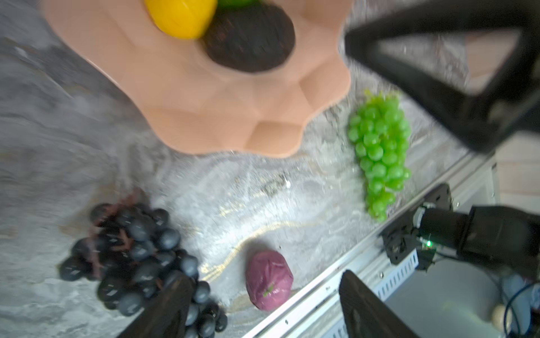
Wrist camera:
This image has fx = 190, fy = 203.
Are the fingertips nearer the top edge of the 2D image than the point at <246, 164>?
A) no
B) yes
A
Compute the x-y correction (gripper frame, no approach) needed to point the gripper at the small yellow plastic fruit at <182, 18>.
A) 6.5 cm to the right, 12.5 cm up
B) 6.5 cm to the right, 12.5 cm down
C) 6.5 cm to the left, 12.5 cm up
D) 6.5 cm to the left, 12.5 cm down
C
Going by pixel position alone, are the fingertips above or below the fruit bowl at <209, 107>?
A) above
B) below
B
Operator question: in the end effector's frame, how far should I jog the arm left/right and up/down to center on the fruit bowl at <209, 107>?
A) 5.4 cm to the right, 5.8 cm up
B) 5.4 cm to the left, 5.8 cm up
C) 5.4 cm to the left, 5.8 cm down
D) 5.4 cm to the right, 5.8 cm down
B
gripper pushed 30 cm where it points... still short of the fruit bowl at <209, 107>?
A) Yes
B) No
B
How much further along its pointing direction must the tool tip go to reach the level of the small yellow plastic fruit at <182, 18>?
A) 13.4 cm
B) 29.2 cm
A
